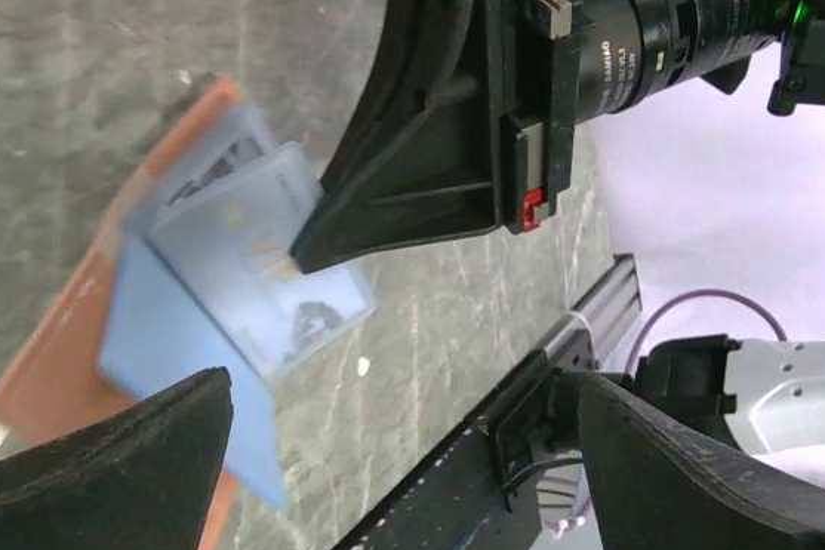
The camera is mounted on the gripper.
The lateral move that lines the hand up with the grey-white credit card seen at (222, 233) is 67 millimeters left.
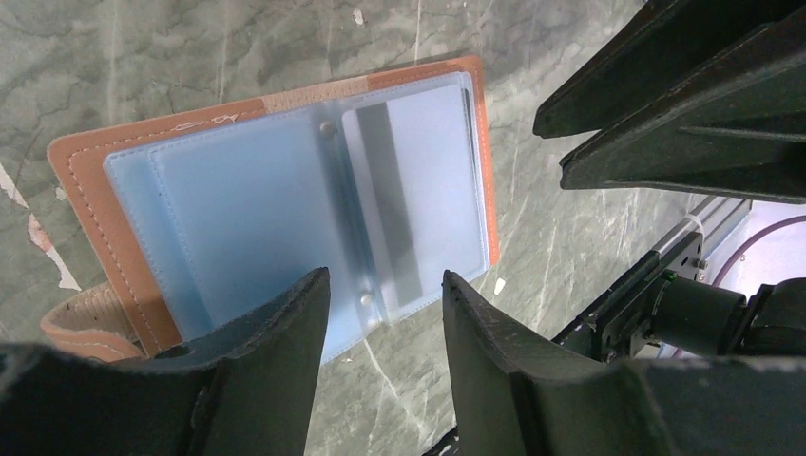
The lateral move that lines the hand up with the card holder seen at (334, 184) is 19 millimeters left.
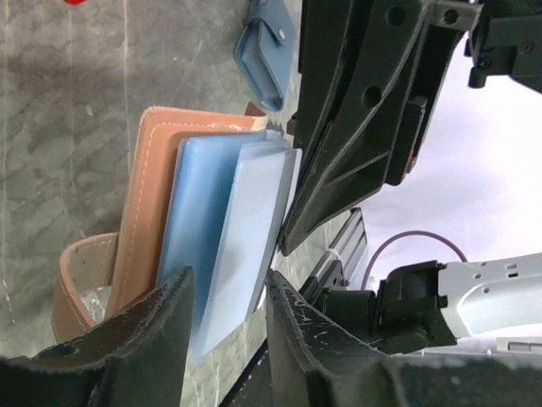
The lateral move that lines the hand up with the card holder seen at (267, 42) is 24 millimeters right.
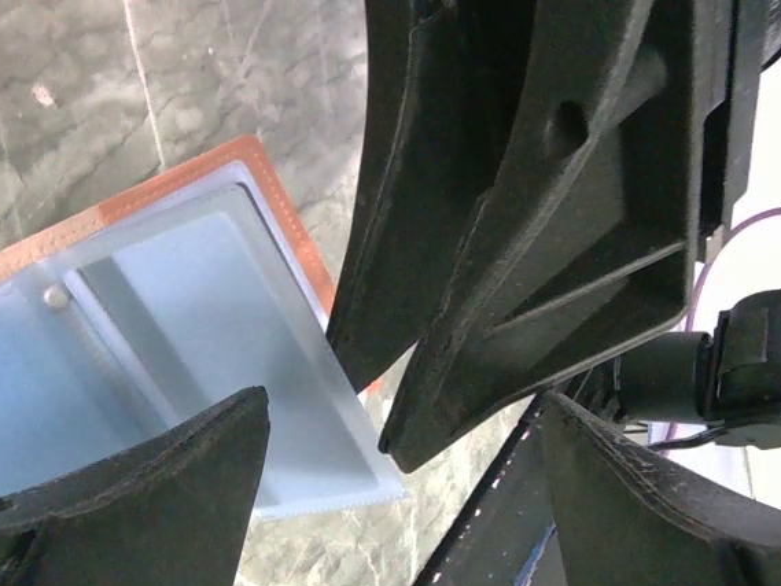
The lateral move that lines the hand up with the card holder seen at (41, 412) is 87 millimeters left.
